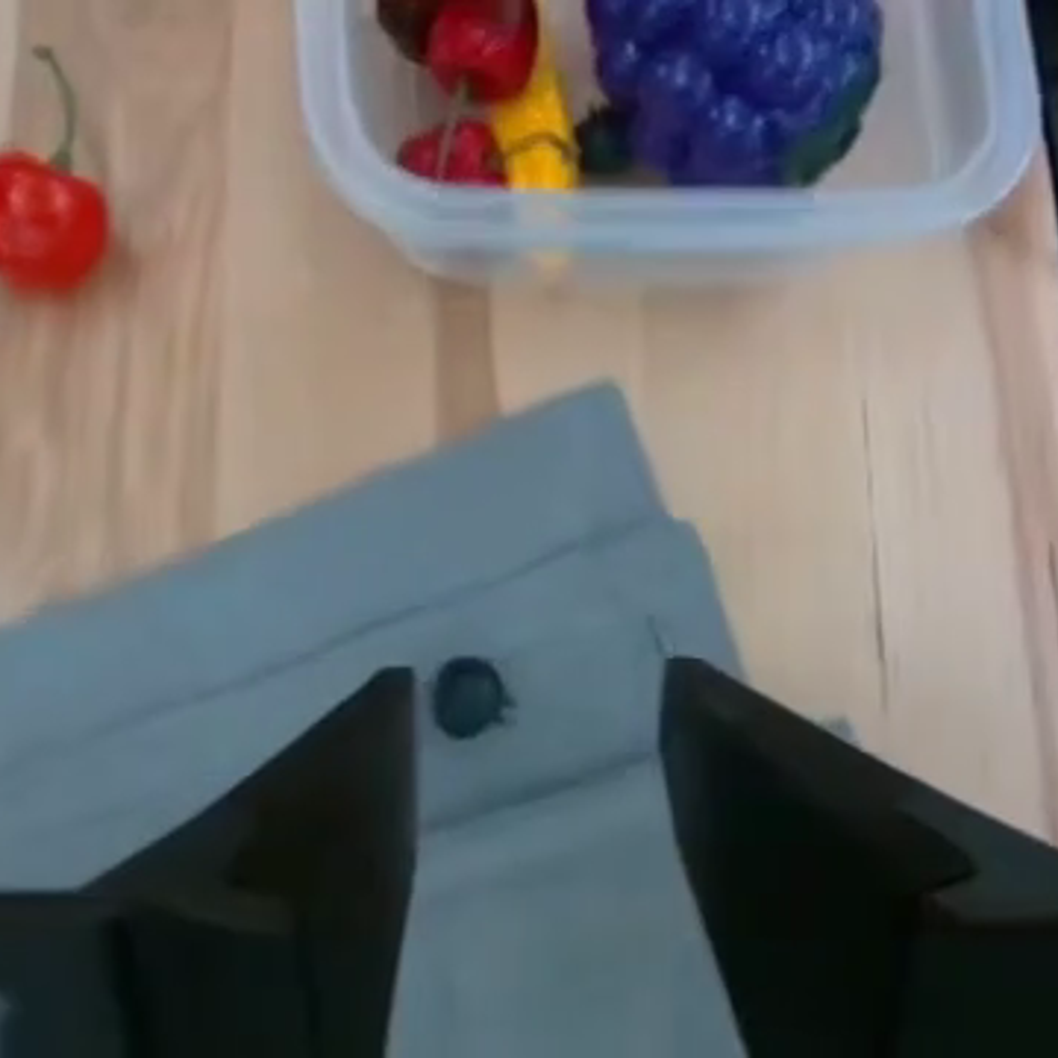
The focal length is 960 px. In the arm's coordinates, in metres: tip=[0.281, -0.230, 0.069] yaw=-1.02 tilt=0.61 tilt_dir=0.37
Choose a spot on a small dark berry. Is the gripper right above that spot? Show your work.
Small dark berry: pixel (474, 697)
Where the gripper would land: (458, 734)
Offset right in the picture ≈ 0.003 m
Offset up in the picture ≈ 0.006 m
Picture right, in the arm's axes = (cos(yaw), sin(yaw)) = (cos(-1.02), sin(-1.02)) = (0.523, -0.852)
Picture up, in the arm's axes = (-sin(yaw), cos(yaw)) = (0.852, 0.523)
Move = offset right × picture right + offset up × picture up = 0.003 × (0.523, -0.852) + 0.006 × (0.852, 0.523) = (0.007, 0.001) m
Goal = tip + move = (0.281, -0.230) + (0.007, 0.001) = (0.288, -0.229) m
Length of the move = √(0.007² + 0.001²) = 0.007 m
Lined up (within 0.02 m)? 0.007 < 0.02, so yes
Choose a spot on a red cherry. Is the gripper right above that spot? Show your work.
Red cherry: pixel (39, 218)
Where the gripper would land: (458, 734)
Offset right in the picture ≈ -0.081 m
Offset up in the picture ≈ 0.094 m
Picture right, in the arm's axes = (cos(yaw), sin(yaw)) = (cos(-1.02), sin(-1.02)) = (0.523, -0.852)
Picture up, in the arm's axes = (-sin(yaw), cos(yaw)) = (0.852, 0.523)
Move = offset right × picture right + offset up × picture up = -0.081 × (0.523, -0.852) + 0.094 × (0.852, 0.523) = (0.038, 0.118) m
Goal = tip + move = (0.281, -0.230) + (0.038, 0.118) = (0.319, -0.112) m
Length of the move = √(0.038² + 0.118²) = 0.124 m
Lined up (within 0.02 m)? 0.124 ≥ 0.02, so no
